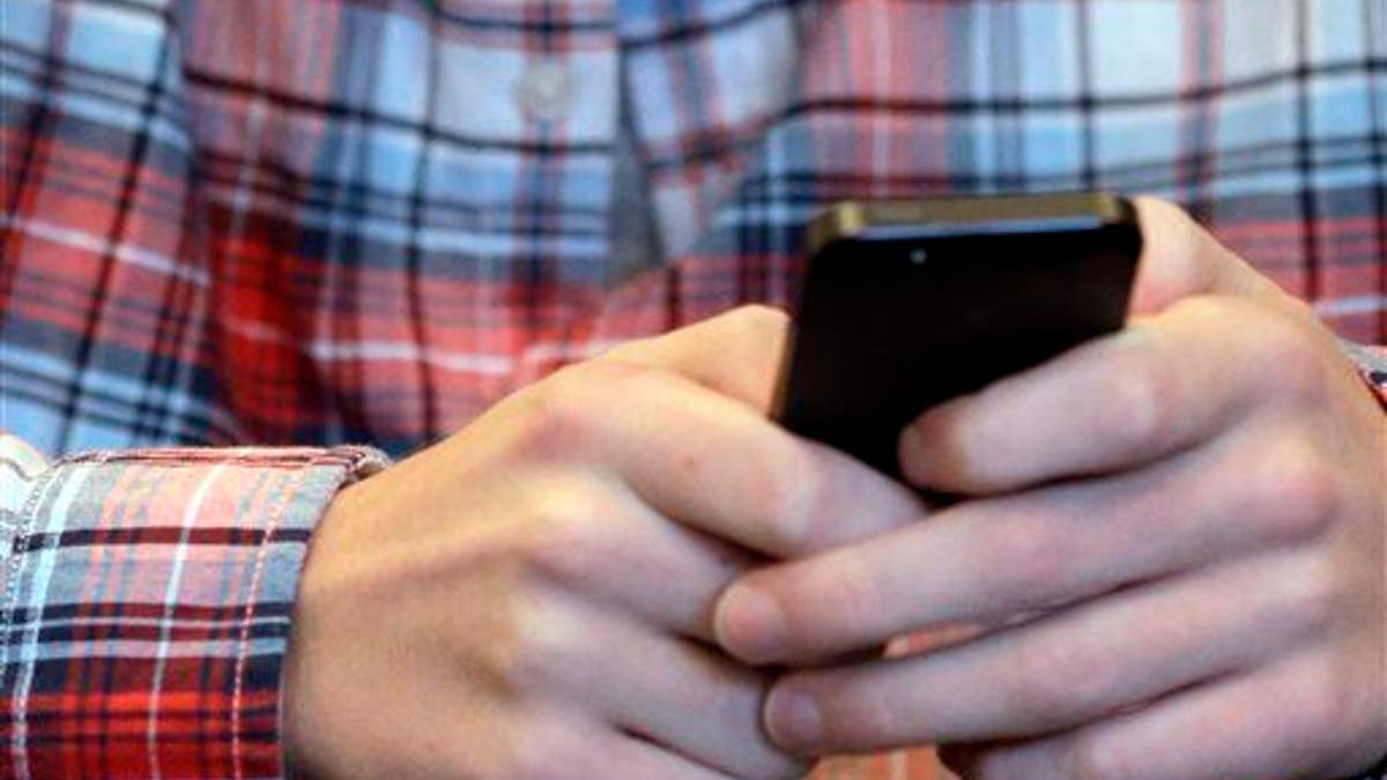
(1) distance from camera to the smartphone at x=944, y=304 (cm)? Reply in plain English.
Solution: The camera is 50.1 centimeters from the smartphone at x=944, y=304.
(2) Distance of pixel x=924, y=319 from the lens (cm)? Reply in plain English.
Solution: It's roughly 50.4 centimeters from the lens.
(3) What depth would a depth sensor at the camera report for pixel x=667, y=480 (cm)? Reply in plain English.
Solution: I'd say 54.3 centimeters.
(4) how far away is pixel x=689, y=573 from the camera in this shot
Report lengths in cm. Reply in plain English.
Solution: Pixel x=689, y=573 sits about 54.9 centimeters away.
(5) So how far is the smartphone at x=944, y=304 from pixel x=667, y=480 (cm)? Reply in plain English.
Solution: It comes to 7.0 centimeters.
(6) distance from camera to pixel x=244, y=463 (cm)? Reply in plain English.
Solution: The depth is 62.2 centimeters.
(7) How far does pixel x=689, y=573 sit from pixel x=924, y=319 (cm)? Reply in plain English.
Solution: Roughly 7.6 centimeters.
